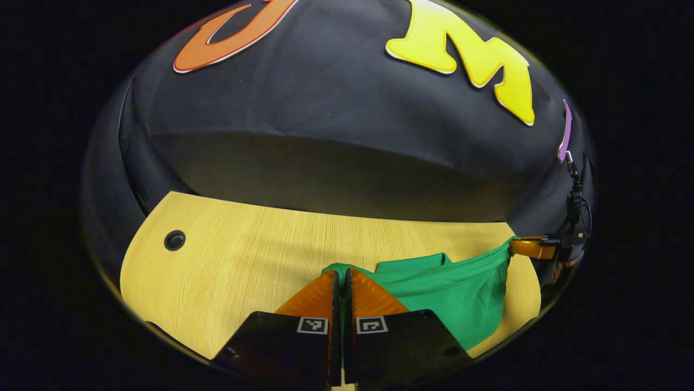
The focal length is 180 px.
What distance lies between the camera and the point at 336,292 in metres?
0.101

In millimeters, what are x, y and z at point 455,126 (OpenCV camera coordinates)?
(178, -130, 214)

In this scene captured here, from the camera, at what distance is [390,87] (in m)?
0.185

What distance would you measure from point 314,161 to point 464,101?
0.885ft

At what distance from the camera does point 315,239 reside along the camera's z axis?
0.295 meters

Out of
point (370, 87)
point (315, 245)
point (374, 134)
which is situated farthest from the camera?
point (315, 245)

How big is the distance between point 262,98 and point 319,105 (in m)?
0.086

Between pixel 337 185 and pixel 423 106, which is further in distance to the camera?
pixel 337 185

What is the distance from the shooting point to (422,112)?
0.677 feet

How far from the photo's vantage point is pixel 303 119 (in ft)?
0.711

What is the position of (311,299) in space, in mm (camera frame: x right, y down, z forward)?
(-21, 73, 91)

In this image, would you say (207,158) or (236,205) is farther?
(236,205)

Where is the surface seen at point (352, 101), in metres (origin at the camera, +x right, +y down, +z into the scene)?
(0.011, -0.148, 0.201)

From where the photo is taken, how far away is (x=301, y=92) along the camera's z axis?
0.191m

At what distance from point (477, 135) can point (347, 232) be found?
315 millimetres

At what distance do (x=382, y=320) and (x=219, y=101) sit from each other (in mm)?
343

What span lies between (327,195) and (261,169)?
127mm

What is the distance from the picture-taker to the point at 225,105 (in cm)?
18.5

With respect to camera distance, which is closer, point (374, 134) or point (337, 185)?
point (374, 134)

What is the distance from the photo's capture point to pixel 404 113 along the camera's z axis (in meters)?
0.210

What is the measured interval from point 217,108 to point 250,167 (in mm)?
134

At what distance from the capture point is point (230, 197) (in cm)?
30.4

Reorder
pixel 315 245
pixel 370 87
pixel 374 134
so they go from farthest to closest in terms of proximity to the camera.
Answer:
pixel 315 245 → pixel 374 134 → pixel 370 87
